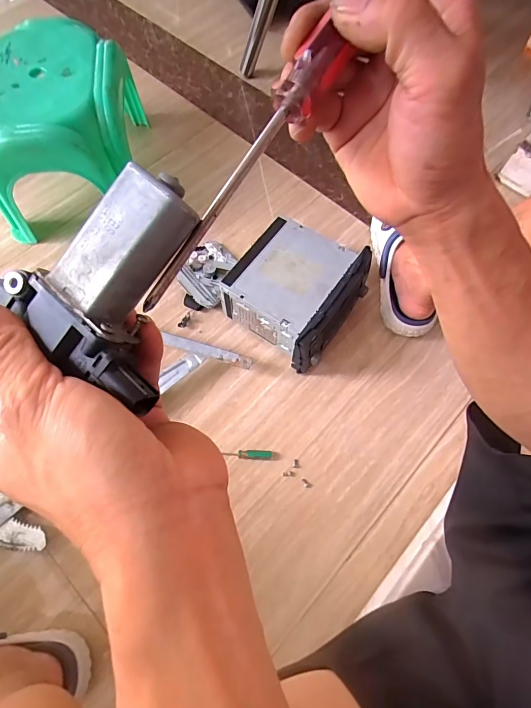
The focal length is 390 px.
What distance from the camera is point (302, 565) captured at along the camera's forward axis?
0.582 m

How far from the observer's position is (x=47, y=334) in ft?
0.544

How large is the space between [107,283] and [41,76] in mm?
677

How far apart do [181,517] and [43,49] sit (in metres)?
0.805

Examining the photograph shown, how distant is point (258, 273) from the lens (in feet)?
2.012

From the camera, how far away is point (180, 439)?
0.571 feet

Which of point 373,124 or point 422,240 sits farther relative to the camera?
point 422,240

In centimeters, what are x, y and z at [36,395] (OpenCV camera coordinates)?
(-8.8, 1.6, 14.7)

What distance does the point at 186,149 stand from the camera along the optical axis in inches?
31.94

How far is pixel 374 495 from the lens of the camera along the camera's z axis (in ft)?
2.049

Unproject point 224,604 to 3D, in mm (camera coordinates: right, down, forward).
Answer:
(-15, 92, 147)

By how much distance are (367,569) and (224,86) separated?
100.0 cm

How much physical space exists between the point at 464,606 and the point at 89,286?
0.443 metres

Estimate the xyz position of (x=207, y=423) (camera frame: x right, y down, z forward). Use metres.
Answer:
(-0.095, 0.113, 0.644)

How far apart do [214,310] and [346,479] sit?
36.8 centimetres

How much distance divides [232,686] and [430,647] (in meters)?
0.299

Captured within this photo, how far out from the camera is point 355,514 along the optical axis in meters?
0.612

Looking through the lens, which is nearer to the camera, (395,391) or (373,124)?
(373,124)

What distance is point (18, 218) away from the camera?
0.683 meters

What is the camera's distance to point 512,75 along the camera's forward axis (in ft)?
3.410

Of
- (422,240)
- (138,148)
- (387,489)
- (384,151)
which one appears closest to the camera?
(384,151)

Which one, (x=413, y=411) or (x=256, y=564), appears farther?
(x=413, y=411)

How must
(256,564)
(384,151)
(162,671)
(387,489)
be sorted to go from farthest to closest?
1. (387,489)
2. (256,564)
3. (384,151)
4. (162,671)
